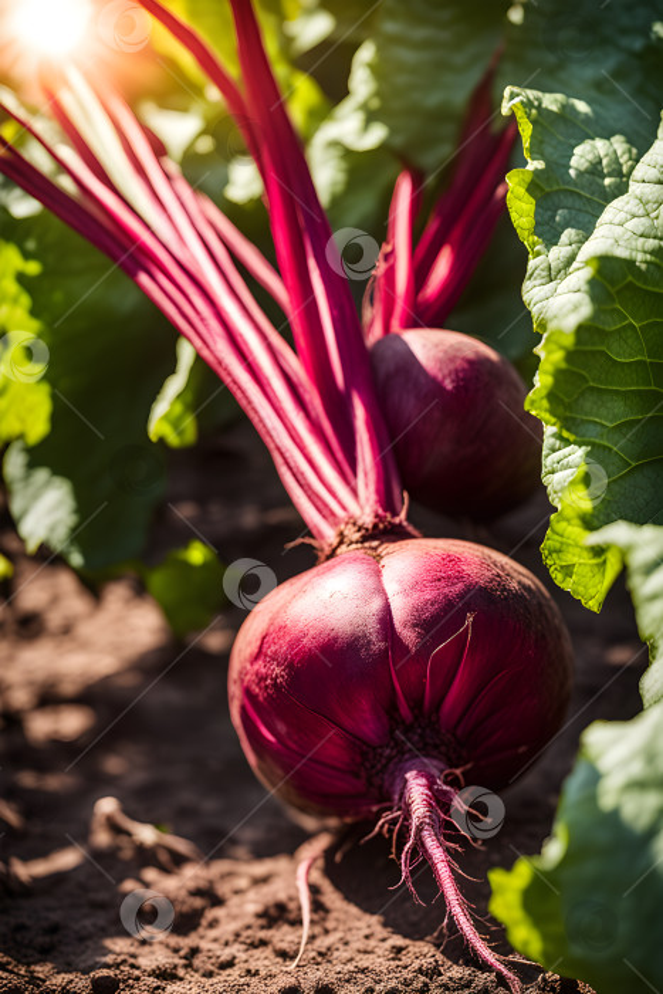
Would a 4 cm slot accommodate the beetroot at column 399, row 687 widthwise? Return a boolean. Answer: false
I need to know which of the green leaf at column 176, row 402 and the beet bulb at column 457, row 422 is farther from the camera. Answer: the green leaf
